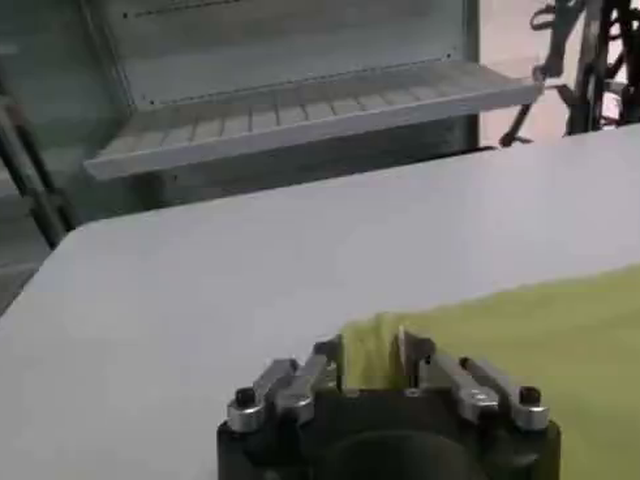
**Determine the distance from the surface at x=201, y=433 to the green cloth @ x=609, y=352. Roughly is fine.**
Best guess: 20 centimetres.

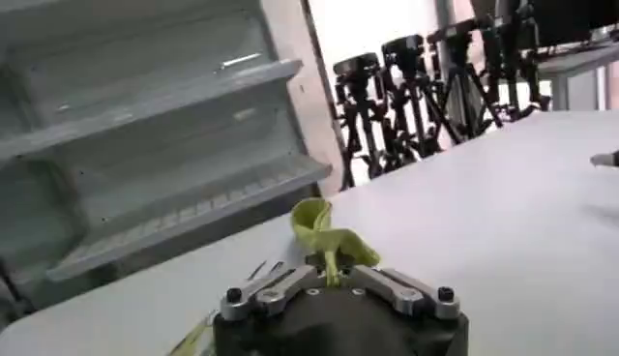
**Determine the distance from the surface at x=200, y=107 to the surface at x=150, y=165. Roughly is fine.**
Best guess: 30 centimetres.

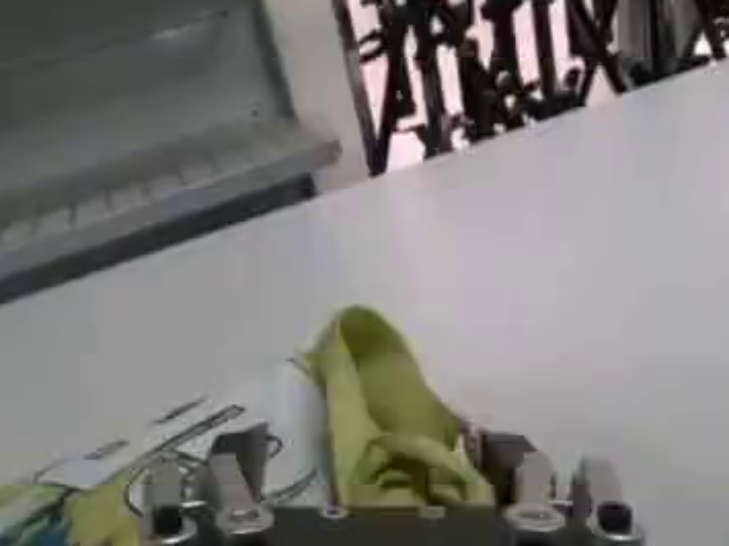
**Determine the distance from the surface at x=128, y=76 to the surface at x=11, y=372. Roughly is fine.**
Best guess: 95 centimetres.

